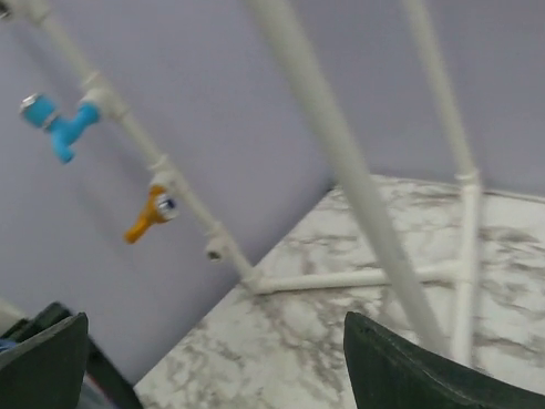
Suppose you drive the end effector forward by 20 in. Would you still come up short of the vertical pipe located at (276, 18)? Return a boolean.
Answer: false
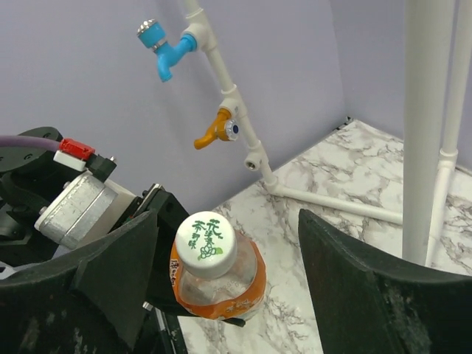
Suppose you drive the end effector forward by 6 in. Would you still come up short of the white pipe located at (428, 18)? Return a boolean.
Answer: false
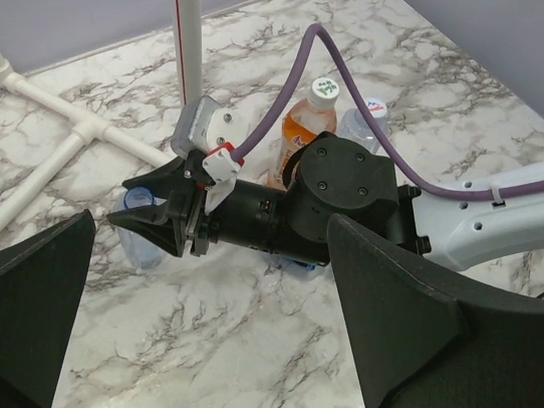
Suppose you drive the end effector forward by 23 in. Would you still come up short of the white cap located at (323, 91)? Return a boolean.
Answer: false
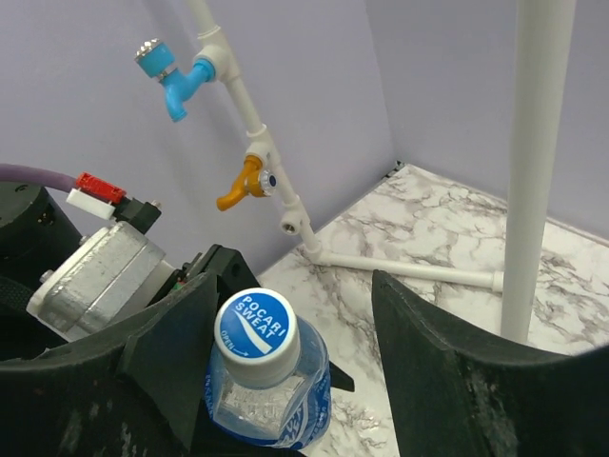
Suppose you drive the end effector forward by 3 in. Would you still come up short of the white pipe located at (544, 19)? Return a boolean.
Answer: true
